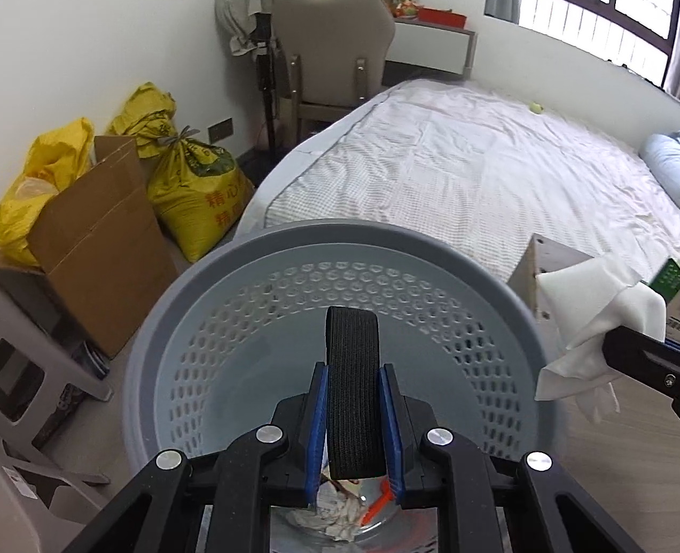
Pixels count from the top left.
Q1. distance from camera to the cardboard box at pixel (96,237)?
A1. About 67.8 cm

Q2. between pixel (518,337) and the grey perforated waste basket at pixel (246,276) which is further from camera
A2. The grey perforated waste basket at pixel (246,276)

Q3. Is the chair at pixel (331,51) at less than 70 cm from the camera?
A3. No

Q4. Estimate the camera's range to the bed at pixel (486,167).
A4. About 61.0 cm

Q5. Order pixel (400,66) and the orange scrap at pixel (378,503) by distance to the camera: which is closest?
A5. The orange scrap at pixel (378,503)

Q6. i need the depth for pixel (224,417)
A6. About 25.8 cm

